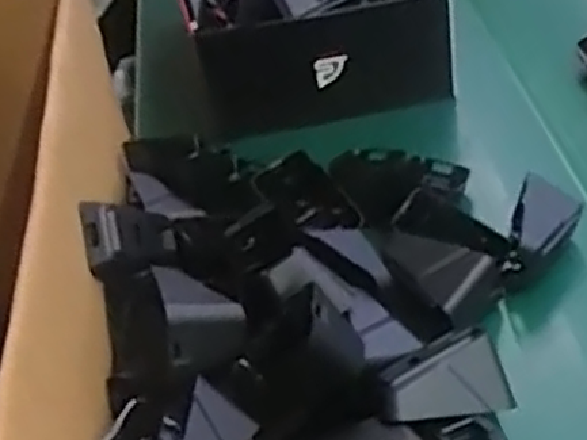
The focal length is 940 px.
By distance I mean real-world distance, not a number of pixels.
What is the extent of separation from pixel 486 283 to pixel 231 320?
0.150 m

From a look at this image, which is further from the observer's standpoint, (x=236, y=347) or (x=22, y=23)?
(x=22, y=23)

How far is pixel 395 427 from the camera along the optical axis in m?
0.428

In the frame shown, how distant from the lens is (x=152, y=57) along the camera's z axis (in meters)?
0.996

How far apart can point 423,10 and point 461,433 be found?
1.175ft

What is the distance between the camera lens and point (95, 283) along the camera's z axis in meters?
0.515

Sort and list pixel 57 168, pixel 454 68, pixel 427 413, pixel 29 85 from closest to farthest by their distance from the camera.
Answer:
pixel 427 413 < pixel 57 168 < pixel 454 68 < pixel 29 85

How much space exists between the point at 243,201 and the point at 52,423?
0.215 meters

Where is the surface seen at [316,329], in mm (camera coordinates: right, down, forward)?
(11, 50, 429)

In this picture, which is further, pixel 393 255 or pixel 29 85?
pixel 29 85

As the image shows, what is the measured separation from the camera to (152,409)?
0.460 metres

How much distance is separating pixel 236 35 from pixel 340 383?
315 mm

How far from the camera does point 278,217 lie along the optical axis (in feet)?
1.999

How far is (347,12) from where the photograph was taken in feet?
2.245

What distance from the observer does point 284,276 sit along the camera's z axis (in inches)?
19.08

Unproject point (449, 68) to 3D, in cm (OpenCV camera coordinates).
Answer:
(11.8, -11.4, 71.0)

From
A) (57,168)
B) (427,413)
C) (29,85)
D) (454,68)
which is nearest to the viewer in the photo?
(427,413)

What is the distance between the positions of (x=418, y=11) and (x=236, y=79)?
142mm

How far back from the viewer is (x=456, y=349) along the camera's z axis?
17.60 inches

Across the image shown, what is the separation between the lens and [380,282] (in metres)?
0.520

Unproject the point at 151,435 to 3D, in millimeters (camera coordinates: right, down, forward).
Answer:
(-67, 103, 455)

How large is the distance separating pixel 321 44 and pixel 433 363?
0.315 m
